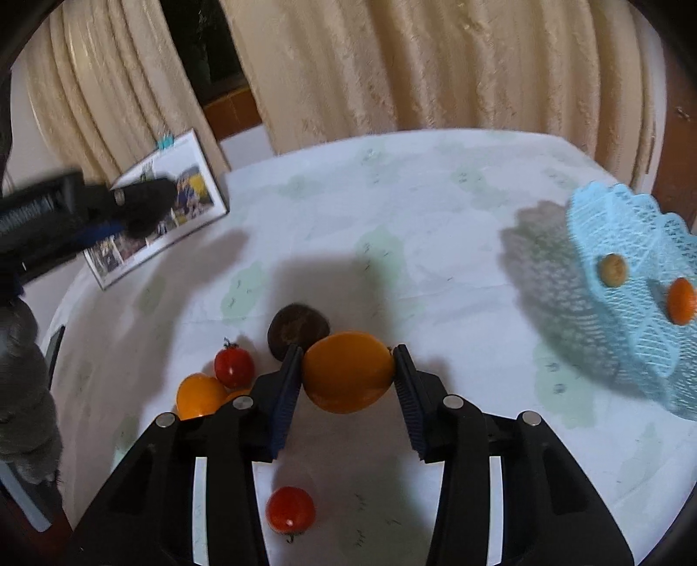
I want to know how far the tabletop near (392, 218) is from the camera. Measure in centimeters. Round it. Don't use digits. Twenty-five centimetres.
Say which is nearer to the lens: the surface at (478, 395) or the big orange fruit near (349, 372). The big orange fruit near (349, 372).
Is the surface at (431, 234) more distant from the camera than 18 centimetres? Yes.
Is the cherry tomato near (234, 367) located more distant from the camera compared to the surface at (535, 222)? No.
Less than 32 centimetres from the camera: is that where the dark round fruit near (299, 331) is? Yes.
Any idea how far the tabletop near (392, 218) is from the dark round fruit near (299, 331)? Measure in centimeters. Round it. Don't use digits. Fifteen centimetres.
